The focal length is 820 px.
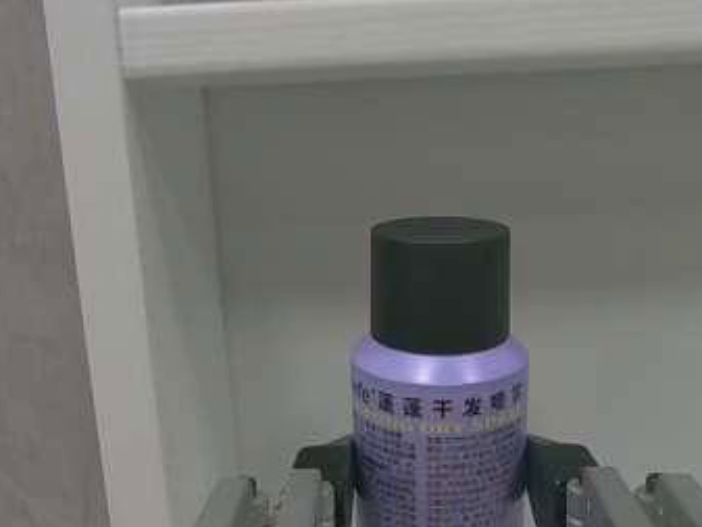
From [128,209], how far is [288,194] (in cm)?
9.3

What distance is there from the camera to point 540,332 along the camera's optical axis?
0.946 feet

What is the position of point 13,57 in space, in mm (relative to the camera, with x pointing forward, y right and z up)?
(293, -117, 72)

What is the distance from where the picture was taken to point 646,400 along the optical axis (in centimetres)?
28.9

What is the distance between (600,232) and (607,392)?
59 mm

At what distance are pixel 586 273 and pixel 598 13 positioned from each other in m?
0.114

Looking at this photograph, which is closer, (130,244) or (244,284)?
(130,244)

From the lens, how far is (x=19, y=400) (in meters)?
0.316

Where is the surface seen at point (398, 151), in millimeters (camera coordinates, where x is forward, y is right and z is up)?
(280, 16, 38)

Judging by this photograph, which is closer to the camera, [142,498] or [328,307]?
[142,498]

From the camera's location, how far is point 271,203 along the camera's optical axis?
286 mm

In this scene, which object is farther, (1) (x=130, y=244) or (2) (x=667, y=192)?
(2) (x=667, y=192)

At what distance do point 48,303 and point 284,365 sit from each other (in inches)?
3.59

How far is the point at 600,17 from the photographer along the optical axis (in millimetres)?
190

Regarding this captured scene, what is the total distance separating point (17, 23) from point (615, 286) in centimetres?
22.7

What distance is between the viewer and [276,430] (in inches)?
11.82

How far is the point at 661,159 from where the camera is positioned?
274mm

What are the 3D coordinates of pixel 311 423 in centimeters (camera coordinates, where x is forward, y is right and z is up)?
(30.0, -1.4, -5.9)

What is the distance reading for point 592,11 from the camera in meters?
0.190

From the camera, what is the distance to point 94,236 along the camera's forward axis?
0.198 m
